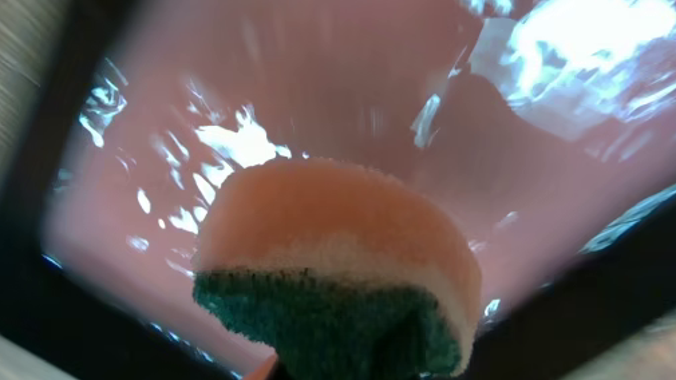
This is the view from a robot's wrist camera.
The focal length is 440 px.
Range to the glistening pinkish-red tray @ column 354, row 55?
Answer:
~0.136 m.
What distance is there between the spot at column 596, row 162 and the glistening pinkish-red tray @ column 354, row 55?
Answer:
~0.085 m.
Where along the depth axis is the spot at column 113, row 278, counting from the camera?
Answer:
~0.201 m.
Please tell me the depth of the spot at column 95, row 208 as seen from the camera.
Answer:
~0.182 m.
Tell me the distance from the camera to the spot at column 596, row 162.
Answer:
~0.139 m.
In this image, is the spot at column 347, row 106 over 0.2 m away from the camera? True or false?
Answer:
False.
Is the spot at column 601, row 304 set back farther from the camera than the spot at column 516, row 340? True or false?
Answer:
False.
